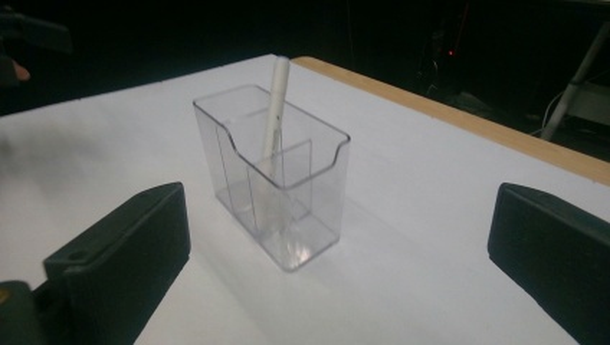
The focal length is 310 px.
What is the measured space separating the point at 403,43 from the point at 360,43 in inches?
8.90

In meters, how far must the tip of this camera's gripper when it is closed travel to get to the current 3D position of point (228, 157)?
0.14

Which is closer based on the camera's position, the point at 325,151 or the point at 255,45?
the point at 325,151

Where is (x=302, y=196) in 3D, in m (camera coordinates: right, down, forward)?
(-0.001, 0.016, 0.204)

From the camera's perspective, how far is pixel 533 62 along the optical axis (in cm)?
154.5

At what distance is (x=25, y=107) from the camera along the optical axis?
521mm

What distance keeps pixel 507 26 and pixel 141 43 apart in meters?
1.77

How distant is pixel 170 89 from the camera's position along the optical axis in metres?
0.54

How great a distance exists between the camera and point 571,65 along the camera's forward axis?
1.40m

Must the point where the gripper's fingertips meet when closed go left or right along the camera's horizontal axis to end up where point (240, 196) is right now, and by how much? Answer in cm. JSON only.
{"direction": "left", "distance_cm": 6.0}

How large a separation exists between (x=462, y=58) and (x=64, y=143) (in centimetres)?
208.4

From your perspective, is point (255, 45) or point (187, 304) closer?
point (187, 304)

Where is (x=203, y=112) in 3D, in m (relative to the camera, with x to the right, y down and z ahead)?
(-0.078, -0.046, 0.242)

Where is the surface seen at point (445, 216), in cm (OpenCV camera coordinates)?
(13.5, 4.2, 29.9)

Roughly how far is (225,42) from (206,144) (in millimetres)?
597

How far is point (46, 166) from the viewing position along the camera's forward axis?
353 millimetres

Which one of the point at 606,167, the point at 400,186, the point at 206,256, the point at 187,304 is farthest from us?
the point at 606,167

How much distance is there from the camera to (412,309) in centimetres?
22.2

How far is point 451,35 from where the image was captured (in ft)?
6.18

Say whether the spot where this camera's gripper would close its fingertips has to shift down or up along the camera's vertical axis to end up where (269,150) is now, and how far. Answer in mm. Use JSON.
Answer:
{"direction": "up", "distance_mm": 25}

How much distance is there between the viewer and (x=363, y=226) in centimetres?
28.7

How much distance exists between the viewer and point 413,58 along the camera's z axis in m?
1.67

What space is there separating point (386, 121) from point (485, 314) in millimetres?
291

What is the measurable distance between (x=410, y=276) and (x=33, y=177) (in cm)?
39.6

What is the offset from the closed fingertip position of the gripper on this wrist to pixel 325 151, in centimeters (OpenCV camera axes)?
(0.7, -2.2, 12.6)

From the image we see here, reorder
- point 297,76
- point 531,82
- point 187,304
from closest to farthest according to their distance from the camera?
point 187,304 < point 297,76 < point 531,82

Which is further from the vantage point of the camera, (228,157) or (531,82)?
(531,82)
